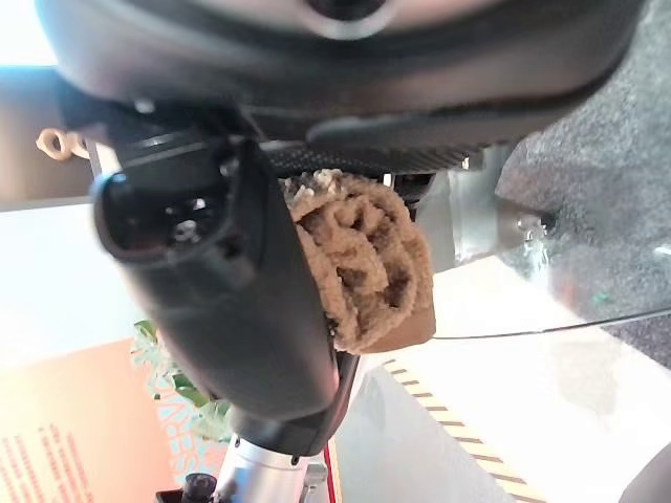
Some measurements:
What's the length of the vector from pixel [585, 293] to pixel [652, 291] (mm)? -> Just about 87 mm.
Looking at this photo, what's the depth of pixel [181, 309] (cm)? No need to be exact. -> Roughly 7 cm from the viewpoint.
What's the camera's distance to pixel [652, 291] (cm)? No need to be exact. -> Its depth is about 45 cm.
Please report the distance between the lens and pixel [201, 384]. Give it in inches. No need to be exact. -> Estimated at 4 in.
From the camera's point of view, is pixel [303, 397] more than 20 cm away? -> no
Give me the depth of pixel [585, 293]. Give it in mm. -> Maybe 530 mm.
